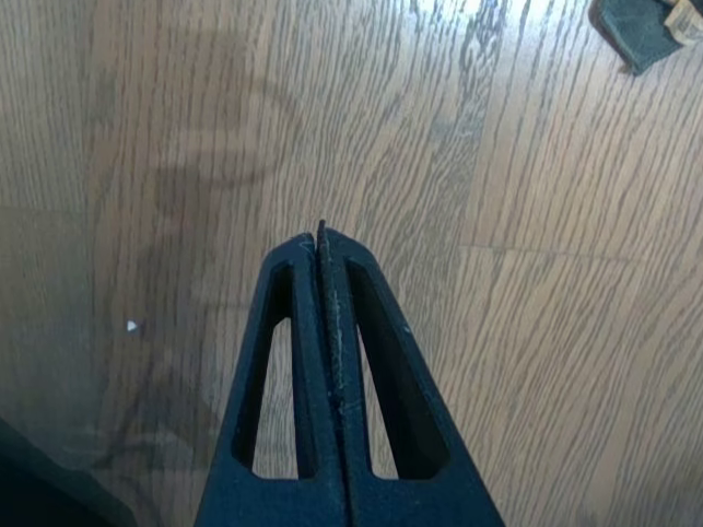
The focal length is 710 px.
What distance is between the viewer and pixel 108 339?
48.9 centimetres

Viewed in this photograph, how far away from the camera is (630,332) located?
50.9 centimetres

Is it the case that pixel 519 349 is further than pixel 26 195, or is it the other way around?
pixel 519 349

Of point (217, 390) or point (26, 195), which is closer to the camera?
point (26, 195)

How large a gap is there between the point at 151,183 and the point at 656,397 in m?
0.39

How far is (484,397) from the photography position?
521mm

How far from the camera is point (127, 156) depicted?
43.9cm

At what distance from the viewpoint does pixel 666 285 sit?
49.7 centimetres

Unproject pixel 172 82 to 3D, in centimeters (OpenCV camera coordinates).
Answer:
(-11.2, -11.2, 42.4)

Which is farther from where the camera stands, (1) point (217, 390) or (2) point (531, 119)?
(1) point (217, 390)

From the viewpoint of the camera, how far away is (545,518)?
569 mm

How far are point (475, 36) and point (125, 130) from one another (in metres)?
0.22

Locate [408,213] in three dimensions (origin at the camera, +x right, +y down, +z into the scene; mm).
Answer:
(34, -32, 465)

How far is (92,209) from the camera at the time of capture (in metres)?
0.45

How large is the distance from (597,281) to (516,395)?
0.326 ft

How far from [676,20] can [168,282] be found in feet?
1.12

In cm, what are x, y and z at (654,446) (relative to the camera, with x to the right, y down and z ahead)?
(22.1, 13.7, 54.8)

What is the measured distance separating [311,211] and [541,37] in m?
0.17

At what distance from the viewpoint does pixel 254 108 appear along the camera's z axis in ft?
1.42

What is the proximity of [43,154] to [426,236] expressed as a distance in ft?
0.84

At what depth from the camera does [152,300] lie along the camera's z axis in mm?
479
